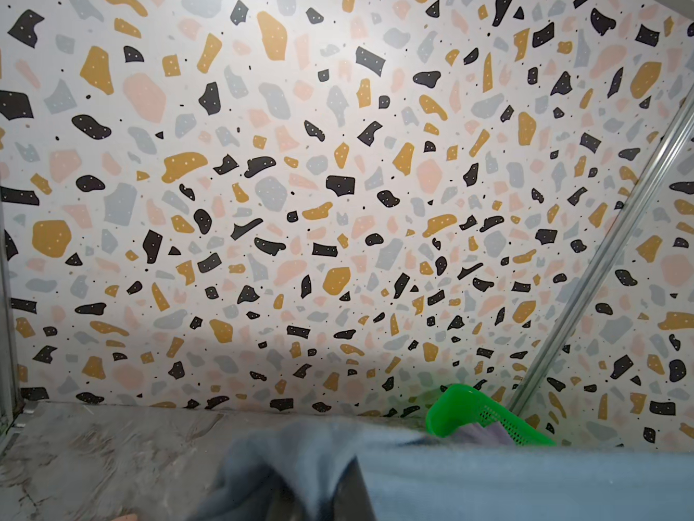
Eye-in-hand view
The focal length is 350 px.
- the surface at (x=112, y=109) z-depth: 496 mm
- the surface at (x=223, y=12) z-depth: 490 mm
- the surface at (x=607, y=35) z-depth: 665 mm
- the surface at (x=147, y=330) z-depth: 654 mm
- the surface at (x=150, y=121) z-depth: 517 mm
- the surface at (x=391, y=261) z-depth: 741 mm
